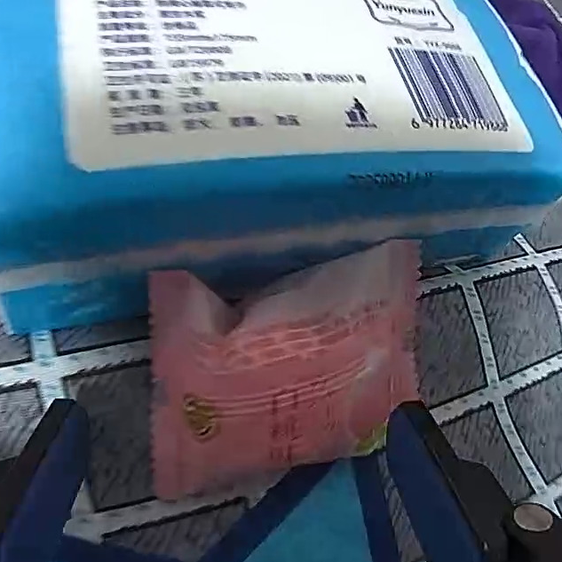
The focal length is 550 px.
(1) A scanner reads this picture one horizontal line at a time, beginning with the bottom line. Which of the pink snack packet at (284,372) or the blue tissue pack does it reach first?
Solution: the pink snack packet
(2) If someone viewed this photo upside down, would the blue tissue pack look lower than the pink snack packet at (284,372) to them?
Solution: yes
